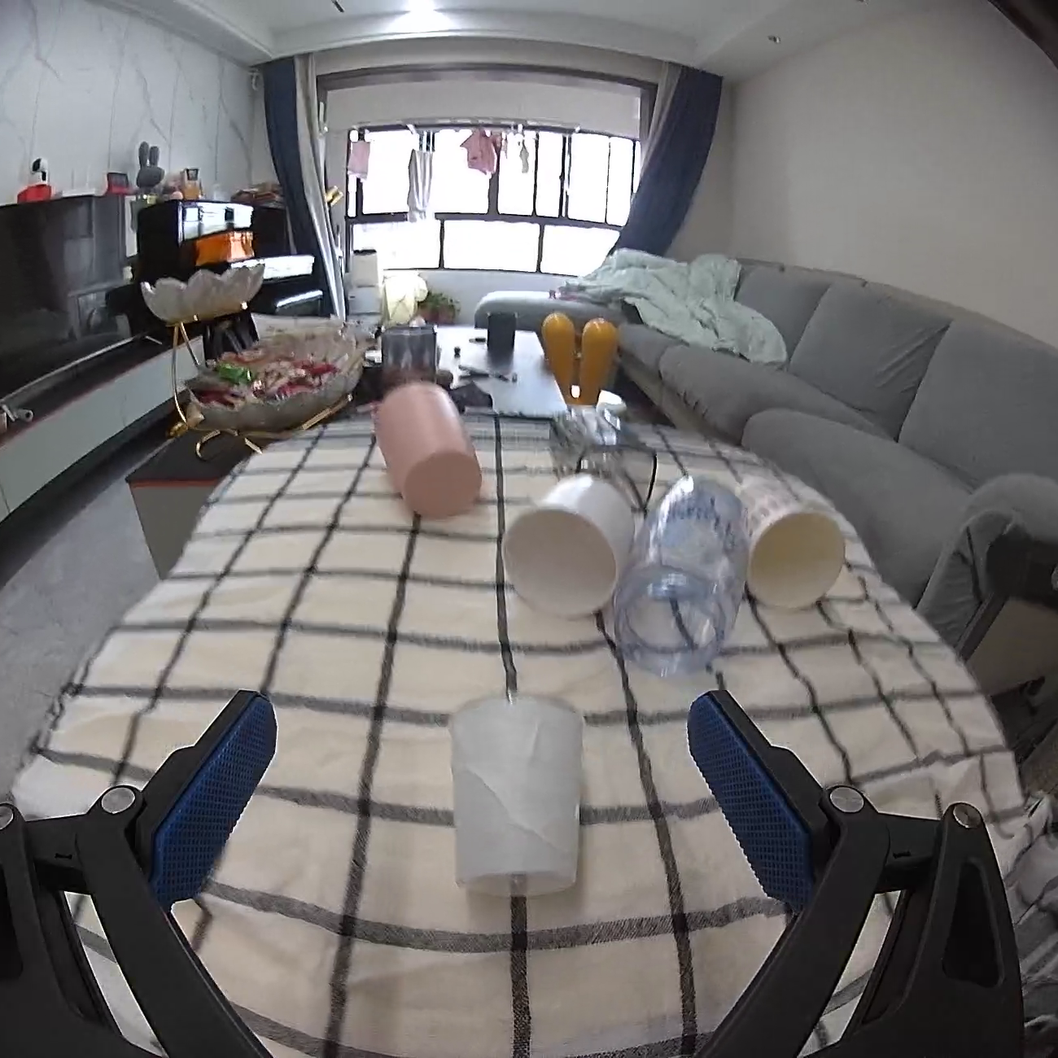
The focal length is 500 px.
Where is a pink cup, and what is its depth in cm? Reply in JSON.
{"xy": [429, 461], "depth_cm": 33.3}
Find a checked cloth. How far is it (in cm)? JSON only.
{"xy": [342, 619], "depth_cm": 27.0}
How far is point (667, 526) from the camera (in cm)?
25.3
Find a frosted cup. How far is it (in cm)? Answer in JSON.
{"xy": [517, 802], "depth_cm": 14.1}
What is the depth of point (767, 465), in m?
0.49
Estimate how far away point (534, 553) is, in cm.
27.4
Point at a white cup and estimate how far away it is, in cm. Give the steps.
Location: (566, 546)
Edges: (513, 520), (623, 565)
Span in pixels = √((623 - 513)² + (565 - 520)²) = 119 px
Real span ≈ 6.4 cm
Distance from the camera = focal length × real span / span in pixels = 500 × 6.4 / 119 = 26.9 cm
